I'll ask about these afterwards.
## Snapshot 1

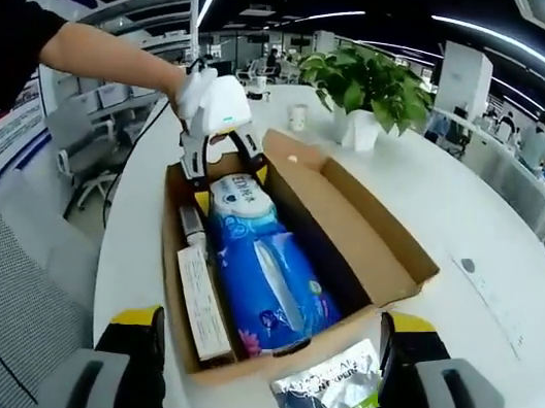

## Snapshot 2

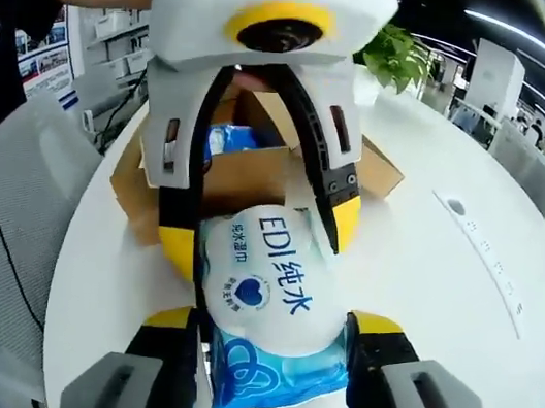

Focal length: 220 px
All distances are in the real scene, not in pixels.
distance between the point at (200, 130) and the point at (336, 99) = 7.1 cm.
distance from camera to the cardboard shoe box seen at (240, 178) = 17.7 cm.
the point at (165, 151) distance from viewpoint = 9.7 cm.
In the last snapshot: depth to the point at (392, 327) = 7.5 cm.
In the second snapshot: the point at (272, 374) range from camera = 8.2 cm.
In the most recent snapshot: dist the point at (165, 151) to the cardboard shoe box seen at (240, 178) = 8.5 cm.
